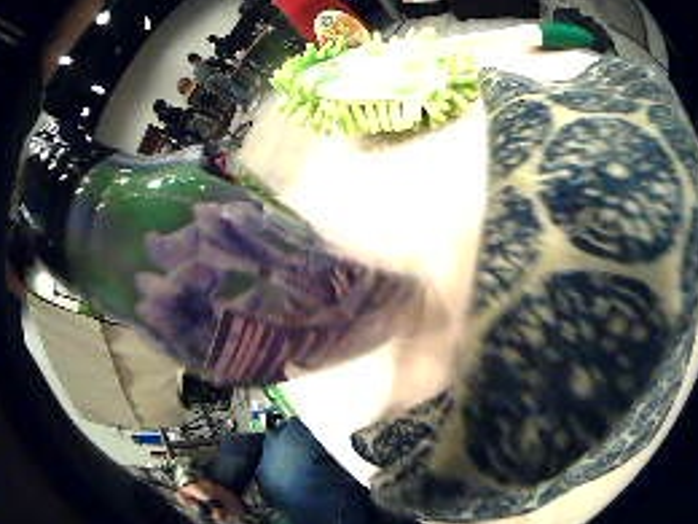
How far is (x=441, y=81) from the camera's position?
0.103 meters

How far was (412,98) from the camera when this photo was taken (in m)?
0.113

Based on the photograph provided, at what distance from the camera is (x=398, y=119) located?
12.9cm

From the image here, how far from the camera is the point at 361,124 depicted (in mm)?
144

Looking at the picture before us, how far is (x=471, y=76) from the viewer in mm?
95

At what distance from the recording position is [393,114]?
12.7 cm

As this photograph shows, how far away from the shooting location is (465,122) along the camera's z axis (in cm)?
11.2

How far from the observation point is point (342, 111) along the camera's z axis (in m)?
0.136
